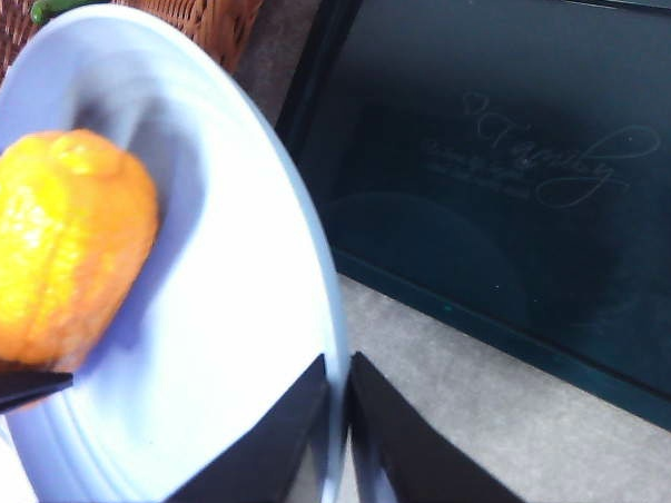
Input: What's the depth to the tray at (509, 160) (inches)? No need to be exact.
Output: 9
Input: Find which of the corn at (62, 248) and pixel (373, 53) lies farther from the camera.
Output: pixel (373, 53)
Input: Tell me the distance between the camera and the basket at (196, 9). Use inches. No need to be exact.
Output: 10
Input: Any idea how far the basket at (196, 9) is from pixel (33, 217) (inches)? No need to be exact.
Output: 6
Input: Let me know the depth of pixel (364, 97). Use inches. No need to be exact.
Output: 10
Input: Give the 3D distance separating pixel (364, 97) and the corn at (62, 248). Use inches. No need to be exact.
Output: 7
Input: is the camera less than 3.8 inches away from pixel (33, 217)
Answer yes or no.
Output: No.
